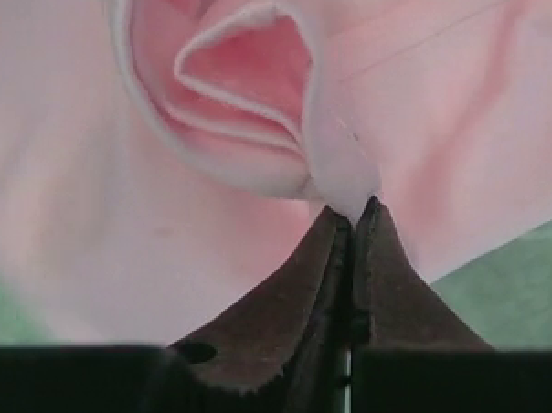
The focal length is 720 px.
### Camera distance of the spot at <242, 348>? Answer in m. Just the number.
0.079

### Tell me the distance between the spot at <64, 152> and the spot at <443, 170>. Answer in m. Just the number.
0.110

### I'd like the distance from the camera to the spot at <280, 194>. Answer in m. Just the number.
0.183

